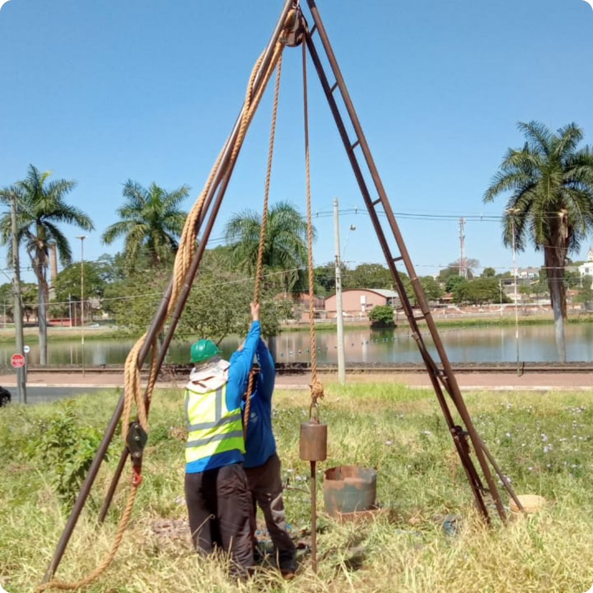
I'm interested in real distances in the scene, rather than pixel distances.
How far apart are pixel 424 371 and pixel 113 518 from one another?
20.8 metres

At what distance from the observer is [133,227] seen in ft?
99.7

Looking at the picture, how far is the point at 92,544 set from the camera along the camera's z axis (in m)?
4.00

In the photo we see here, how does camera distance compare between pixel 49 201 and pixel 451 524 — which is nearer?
pixel 451 524

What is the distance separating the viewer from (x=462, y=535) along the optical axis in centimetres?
420

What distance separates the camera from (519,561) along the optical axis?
12.1ft

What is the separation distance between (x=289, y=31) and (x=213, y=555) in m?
3.64

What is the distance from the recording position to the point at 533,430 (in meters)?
8.95

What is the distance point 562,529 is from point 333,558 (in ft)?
5.20

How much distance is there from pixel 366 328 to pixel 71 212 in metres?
33.8

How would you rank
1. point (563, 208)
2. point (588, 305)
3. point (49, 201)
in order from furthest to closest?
point (588, 305) → point (49, 201) → point (563, 208)

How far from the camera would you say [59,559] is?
351 centimetres

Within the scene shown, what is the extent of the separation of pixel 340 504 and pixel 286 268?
2243cm

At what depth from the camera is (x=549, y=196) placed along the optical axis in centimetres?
2438

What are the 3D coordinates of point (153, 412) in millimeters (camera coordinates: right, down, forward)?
(-2823, 2292, 12062)

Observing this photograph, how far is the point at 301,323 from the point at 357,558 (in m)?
51.0

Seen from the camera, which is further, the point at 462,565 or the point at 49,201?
the point at 49,201

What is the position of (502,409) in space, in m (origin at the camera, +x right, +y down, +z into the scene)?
(3.87, 2.12, 11.48)

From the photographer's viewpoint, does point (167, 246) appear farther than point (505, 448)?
Yes

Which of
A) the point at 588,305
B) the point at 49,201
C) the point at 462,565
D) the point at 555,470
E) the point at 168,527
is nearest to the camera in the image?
the point at 462,565

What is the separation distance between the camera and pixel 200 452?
3916 millimetres

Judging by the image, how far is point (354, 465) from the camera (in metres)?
6.54

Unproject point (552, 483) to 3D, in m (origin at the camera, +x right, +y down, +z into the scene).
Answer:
(2.59, 1.90, 6.20)
